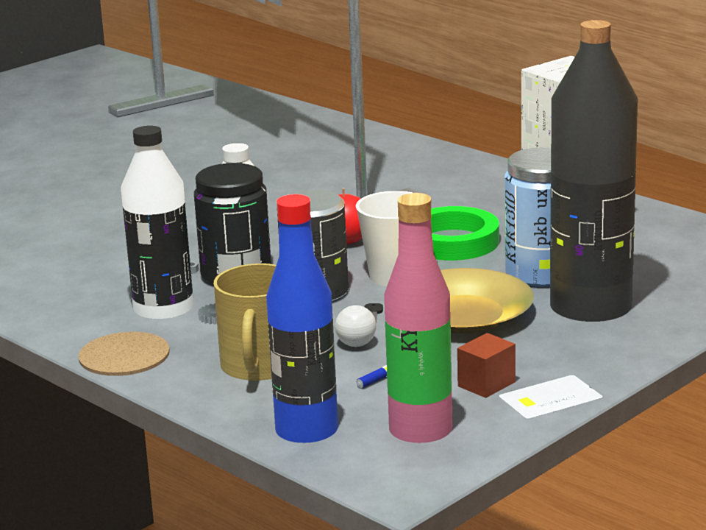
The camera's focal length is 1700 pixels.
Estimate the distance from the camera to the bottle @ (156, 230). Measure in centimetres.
180cm
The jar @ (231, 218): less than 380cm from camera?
yes
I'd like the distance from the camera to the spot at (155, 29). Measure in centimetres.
248cm
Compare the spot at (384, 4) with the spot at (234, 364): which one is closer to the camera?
the spot at (234, 364)
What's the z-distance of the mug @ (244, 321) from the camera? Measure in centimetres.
165cm
